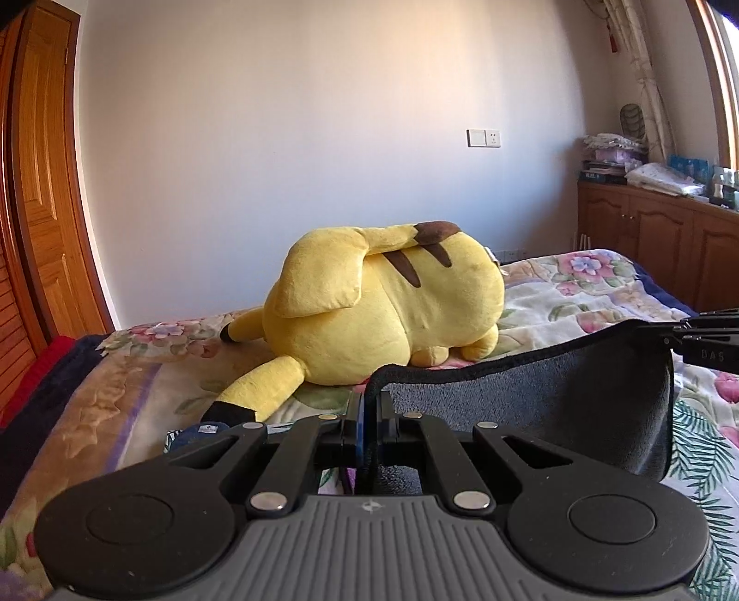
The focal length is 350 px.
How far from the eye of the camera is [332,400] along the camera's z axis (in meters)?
0.448

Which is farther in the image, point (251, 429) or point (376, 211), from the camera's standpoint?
point (376, 211)

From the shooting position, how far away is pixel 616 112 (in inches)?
51.60

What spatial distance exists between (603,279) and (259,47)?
149.8 cm

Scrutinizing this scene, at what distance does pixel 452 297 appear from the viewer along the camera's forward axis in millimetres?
487

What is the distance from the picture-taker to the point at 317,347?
0.442m

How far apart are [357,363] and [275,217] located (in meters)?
1.080

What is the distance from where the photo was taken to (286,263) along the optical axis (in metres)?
0.439

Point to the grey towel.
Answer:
(531, 407)

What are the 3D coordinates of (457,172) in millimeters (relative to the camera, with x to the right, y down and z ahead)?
(371, -649, 1383)

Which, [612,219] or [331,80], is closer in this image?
[331,80]

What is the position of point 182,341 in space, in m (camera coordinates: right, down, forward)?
(-0.388, 0.043, 0.622)

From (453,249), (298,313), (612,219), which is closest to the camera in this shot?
(298,313)

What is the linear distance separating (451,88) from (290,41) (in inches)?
28.30

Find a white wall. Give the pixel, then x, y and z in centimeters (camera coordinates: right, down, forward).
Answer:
(323, 139), at (-20.0, -73.2, 124.6)

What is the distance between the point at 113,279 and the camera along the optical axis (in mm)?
1293

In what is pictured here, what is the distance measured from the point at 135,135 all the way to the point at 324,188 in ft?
2.990

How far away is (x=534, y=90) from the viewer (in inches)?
49.29

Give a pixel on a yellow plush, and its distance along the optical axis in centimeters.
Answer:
(383, 310), 47.1 centimeters

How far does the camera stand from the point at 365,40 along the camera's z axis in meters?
1.089
